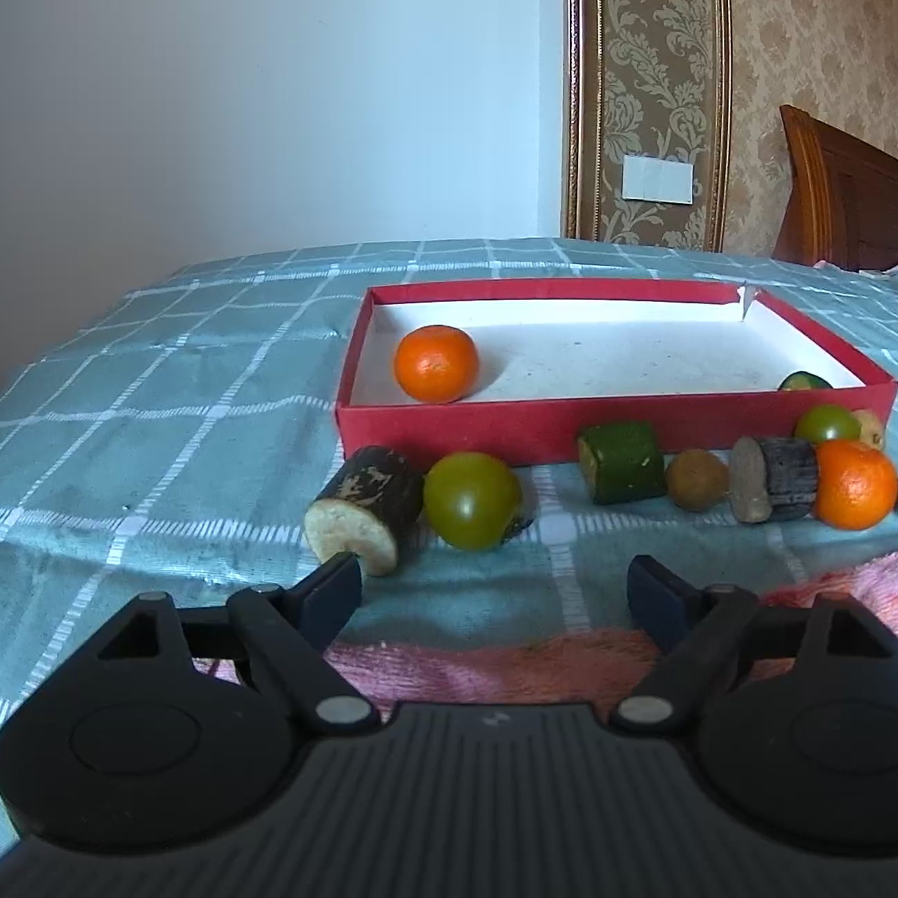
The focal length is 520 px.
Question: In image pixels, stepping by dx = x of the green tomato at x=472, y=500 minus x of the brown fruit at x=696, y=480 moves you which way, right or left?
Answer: Left.

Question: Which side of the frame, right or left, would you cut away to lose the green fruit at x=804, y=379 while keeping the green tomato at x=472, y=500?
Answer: Right.

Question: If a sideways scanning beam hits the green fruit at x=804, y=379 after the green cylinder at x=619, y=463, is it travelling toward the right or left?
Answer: Right.

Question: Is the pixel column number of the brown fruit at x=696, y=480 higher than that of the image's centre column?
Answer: Yes.

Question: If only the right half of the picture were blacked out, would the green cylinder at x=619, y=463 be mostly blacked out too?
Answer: Yes.

